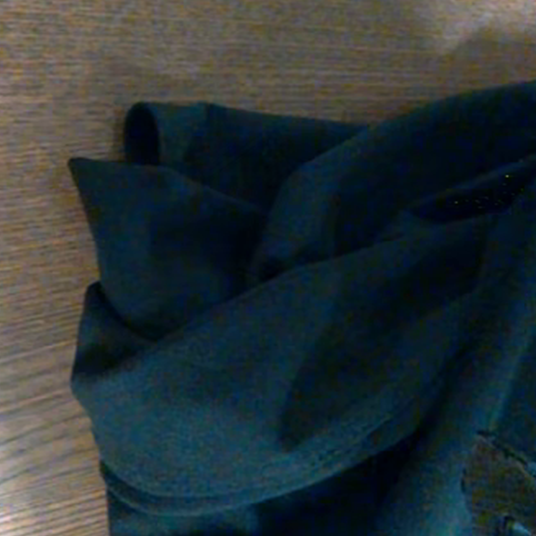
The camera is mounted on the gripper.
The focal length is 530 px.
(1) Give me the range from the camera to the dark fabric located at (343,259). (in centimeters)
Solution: around 15.0 cm
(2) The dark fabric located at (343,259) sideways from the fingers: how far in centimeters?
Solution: 3.8 cm to the right
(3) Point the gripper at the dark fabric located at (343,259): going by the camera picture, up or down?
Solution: up
